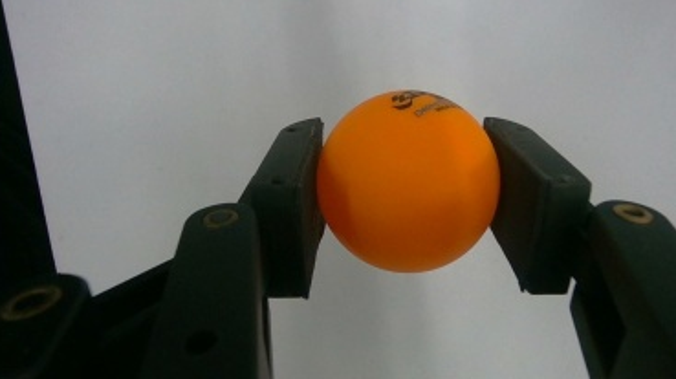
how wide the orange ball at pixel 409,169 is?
4.1cm
